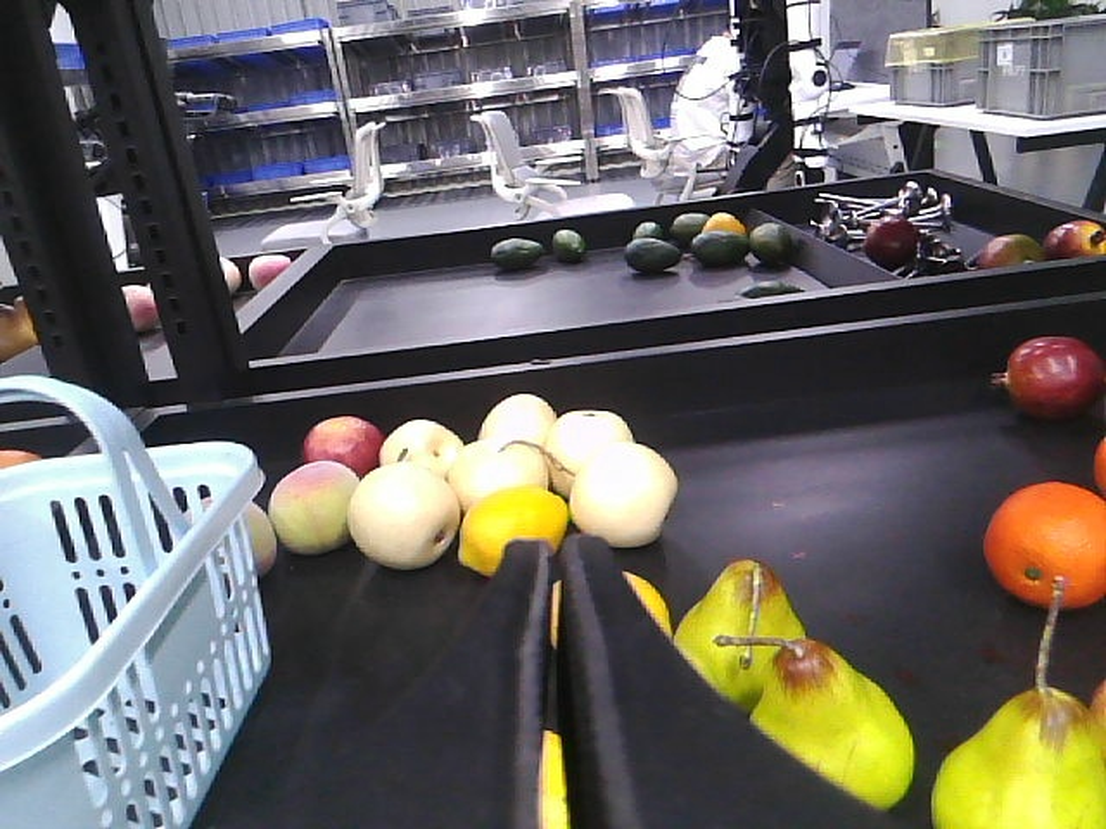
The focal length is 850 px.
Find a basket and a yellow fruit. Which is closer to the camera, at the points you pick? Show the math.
Basket: pixel (135, 643), depth ≈ 37.7 cm
Yellow fruit: pixel (527, 510), depth ≈ 63.2 cm
Comparison: 37.7 < 63.2
Closer to the camera: basket
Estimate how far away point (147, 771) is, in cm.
40.8
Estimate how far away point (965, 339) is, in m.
0.870
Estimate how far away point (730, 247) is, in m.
1.418
